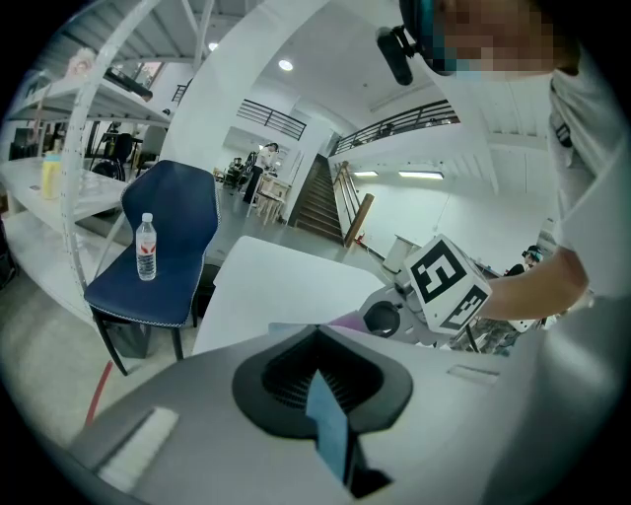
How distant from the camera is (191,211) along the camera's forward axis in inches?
19.26

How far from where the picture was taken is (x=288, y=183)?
277.4 cm

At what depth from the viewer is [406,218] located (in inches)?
124.11

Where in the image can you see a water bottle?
(145, 247)

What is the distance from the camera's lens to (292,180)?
293.5 centimetres

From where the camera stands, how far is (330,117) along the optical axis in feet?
15.238

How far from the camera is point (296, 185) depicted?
269.6 cm

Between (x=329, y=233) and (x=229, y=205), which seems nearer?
(x=229, y=205)

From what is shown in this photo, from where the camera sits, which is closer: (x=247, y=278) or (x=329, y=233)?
(x=247, y=278)

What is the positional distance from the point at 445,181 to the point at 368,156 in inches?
80.58

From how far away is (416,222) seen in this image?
115.47 inches

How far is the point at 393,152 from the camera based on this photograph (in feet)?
9.231

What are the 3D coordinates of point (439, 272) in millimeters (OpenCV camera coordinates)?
(128, 22, 130)

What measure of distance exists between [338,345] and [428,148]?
3.501 m

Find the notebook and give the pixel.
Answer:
(328,431)

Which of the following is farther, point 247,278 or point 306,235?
point 306,235

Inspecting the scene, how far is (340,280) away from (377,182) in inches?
179.27

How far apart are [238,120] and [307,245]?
18.258ft

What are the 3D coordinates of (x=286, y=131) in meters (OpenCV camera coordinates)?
(-1.151, -4.593, 4.743)
